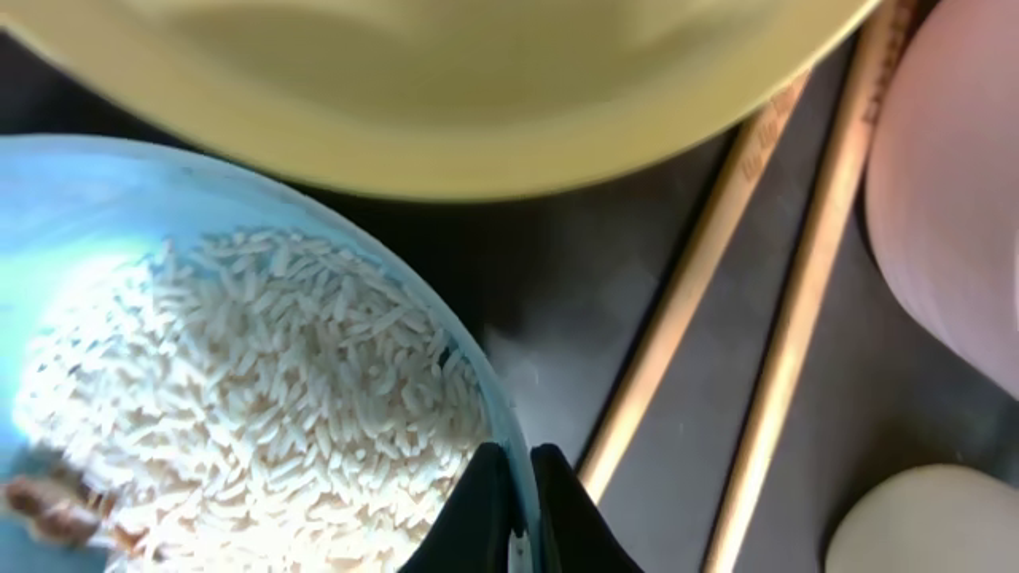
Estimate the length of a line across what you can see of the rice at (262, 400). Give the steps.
Real size: about 9.0 cm
Edges: (18, 400), (481, 400)
Apparent size = 481 - 18 = 463 px
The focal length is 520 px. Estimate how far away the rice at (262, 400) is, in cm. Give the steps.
Depth = focal length * real size / apparent size = 520 * 9.0 / 463 = 10.1 cm
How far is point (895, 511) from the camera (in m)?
0.134
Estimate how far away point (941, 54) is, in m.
0.097
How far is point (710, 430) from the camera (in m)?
0.134
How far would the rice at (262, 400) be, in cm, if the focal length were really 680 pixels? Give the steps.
Depth = focal length * real size / apparent size = 680 * 9.0 / 463 = 13.2 cm
